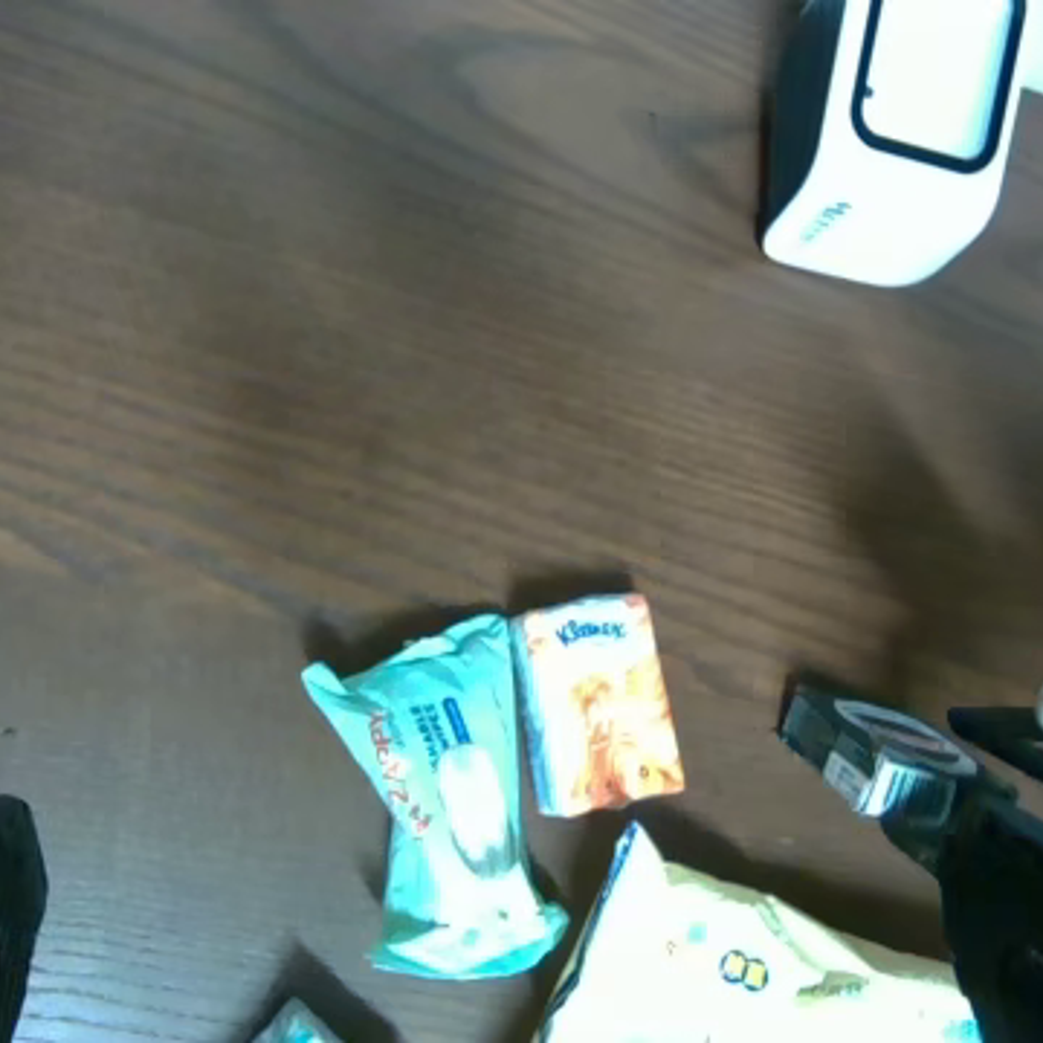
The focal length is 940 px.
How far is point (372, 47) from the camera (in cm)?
39.9
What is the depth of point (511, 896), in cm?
30.8
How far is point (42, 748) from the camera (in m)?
0.315
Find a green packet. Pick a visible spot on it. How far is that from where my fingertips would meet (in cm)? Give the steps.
Where the fingertips would meet: pixel (473, 856), depth ≈ 9.5 cm
Green packet: pixel (421, 711), depth ≈ 31.6 cm
Forward = object depth − fingertip depth = 31.6 − 9.5 = 22.1 cm
Right of the fingertips ≈ -2.0 cm
Down from the fingertips ≈ 2.9 cm
Straight-line distance = √(forward² + right² + down²) = √(22.1² + (-2.0)² + 2.9²) = 22.4 cm
